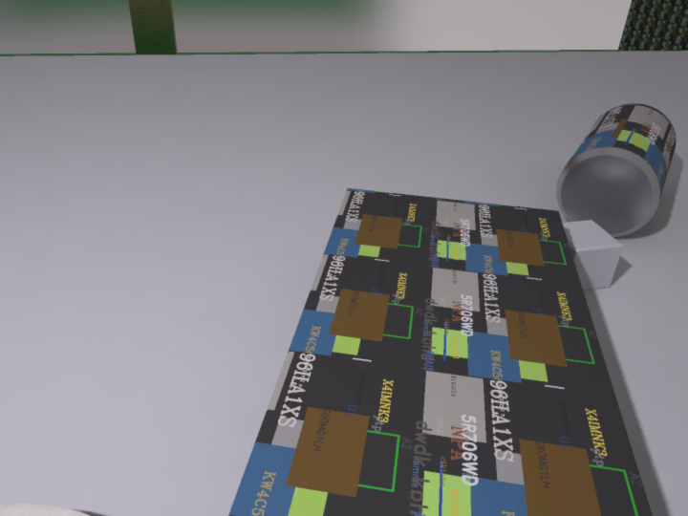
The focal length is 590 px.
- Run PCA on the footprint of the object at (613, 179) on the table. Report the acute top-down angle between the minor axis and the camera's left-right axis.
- 29°
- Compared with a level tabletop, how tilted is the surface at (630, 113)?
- 10°
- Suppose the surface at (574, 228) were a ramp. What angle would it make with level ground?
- 0°
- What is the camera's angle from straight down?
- 57°
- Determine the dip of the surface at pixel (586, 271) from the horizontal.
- 90°
